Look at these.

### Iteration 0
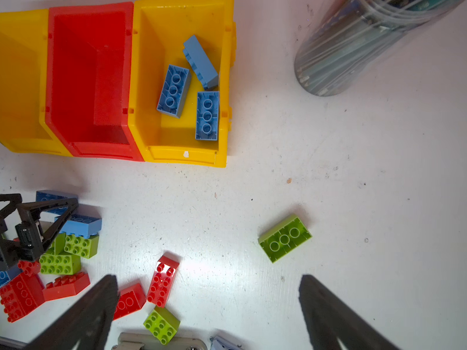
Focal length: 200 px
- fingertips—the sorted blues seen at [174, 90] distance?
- About 10.3 inches from the sorted blues seen at [174, 90].
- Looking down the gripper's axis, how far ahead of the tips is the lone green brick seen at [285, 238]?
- 5.6 inches forward.

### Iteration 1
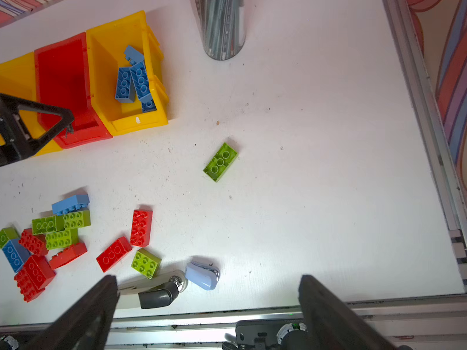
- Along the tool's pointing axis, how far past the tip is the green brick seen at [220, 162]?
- The green brick seen at [220, 162]: 10.6 inches.
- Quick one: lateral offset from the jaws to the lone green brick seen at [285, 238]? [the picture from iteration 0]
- It's 4.4 inches right.
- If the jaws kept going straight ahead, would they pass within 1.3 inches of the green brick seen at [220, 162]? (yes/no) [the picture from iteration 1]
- No.
